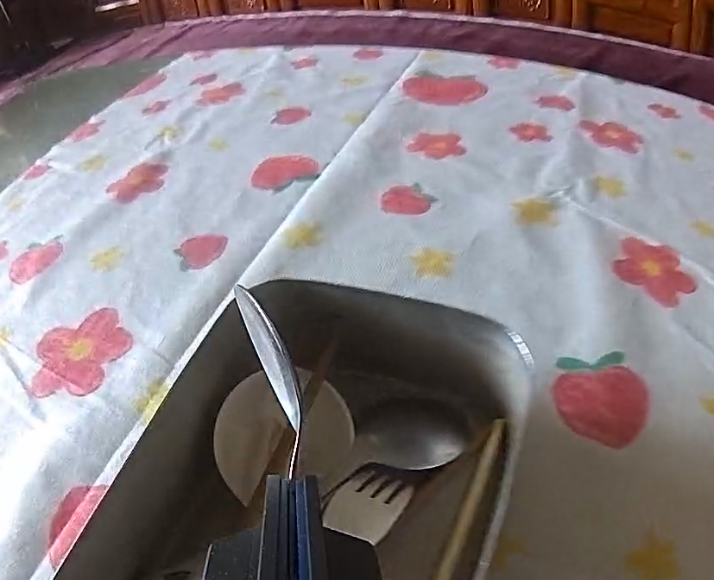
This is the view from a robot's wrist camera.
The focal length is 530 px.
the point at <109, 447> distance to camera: 9.0 in.
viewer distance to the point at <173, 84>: 23.0 in.
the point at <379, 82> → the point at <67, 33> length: 61.7 in.
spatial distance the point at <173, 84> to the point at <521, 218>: 18.1 in.
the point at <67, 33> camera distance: 58.8 in.
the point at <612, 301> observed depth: 10.6 in.
